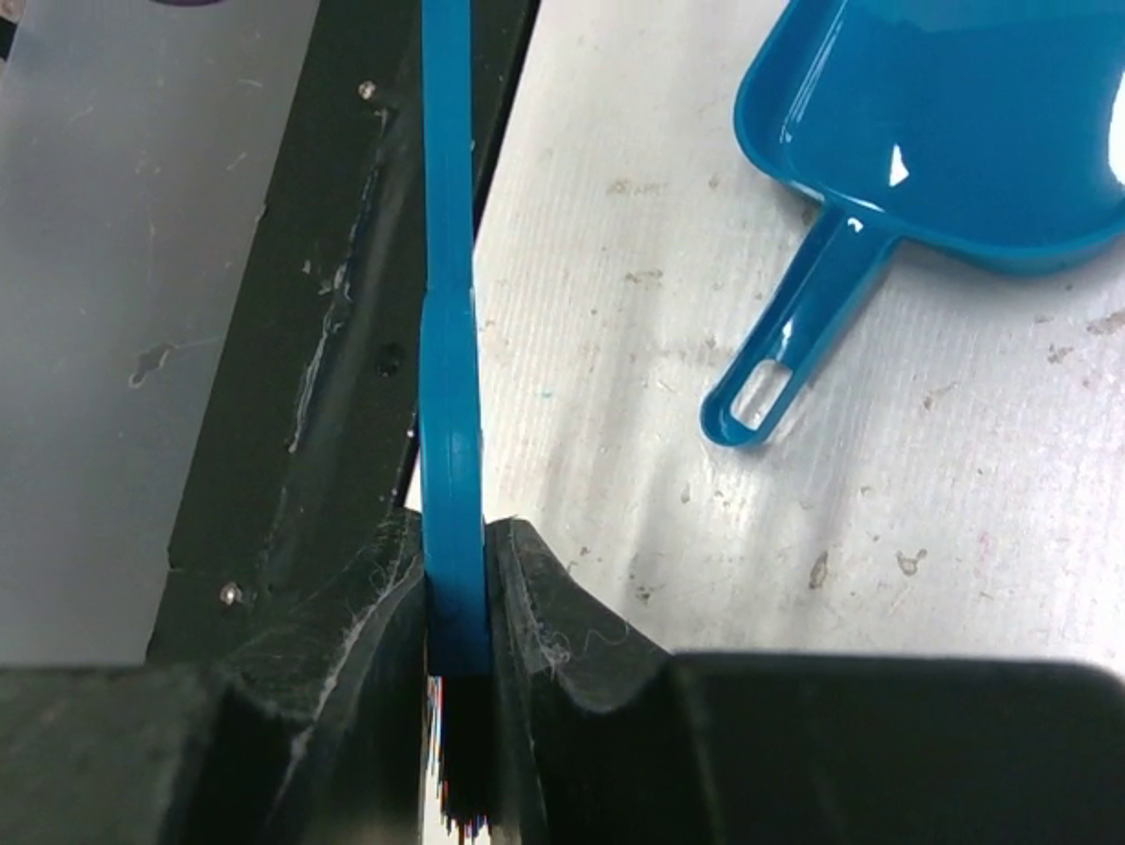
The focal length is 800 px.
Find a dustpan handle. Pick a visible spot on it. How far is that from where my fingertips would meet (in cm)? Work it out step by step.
Where the fingertips would meet: at (456, 537), depth ≈ 14.9 cm
Dustpan handle: at (837, 265), depth ≈ 22.7 cm
Forward = object depth − fingertip depth = 22.7 − 14.9 = 7.8 cm
Right of the fingertips ≈ 10.7 cm
Down from the fingertips ≈ -6.8 cm
Total distance = √(forward² + right² + down²) = √(7.8² + 10.7² + (-6.8)²) = 14.9 cm
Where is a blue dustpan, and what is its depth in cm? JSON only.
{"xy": [990, 127], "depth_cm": 22.4}
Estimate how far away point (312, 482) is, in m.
0.352
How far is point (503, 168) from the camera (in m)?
0.325
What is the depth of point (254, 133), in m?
0.422
